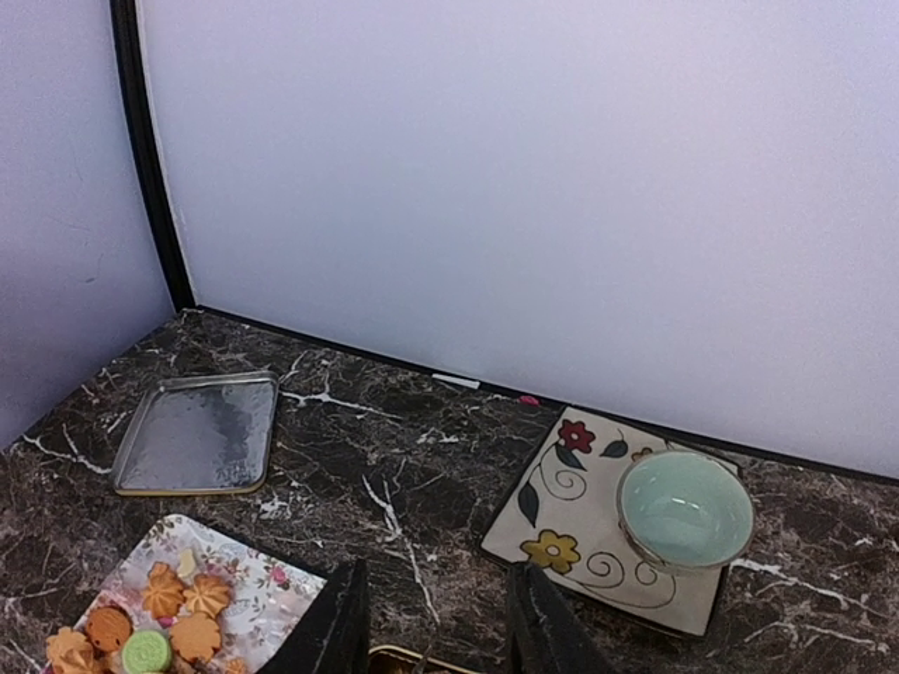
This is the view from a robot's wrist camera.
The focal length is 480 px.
To line the gripper up with the flowery tray at (273, 593), it should move 13.4 centimetres to the left and 24.8 centimetres down.
To line the gripper up with the brown round cookie at (107, 628), it should move 27.1 centimetres to the left and 24.9 centimetres down.
The approach depth from the fingertips to the flowery tray at (273, 593) is about 15.5 centimetres.
